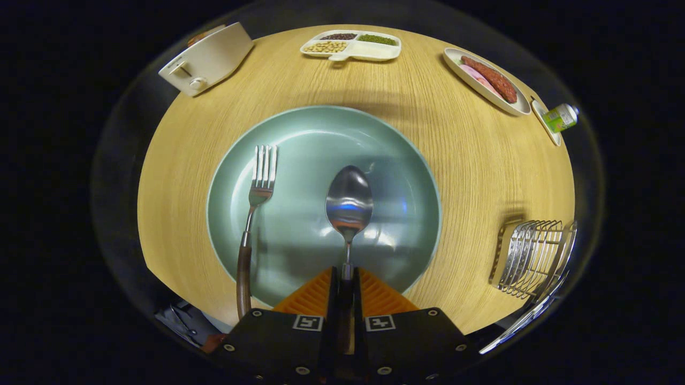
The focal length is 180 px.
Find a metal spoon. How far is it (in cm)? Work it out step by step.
Position in the image: (348, 199)
Edge pixels: (330, 222), (368, 222)
Span in the image = 368 - 330 = 38 px
Real span ≈ 3.2 cm
Distance = focal length * real span / span in the image = 180 * 3.2 / 38 = 15.2 cm
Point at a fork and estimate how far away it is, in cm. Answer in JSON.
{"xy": [265, 164], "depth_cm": 15.8}
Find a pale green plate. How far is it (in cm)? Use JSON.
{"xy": [327, 137], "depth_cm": 15.8}
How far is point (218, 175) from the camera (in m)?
0.136
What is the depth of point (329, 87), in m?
0.175
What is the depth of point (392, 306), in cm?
8.0
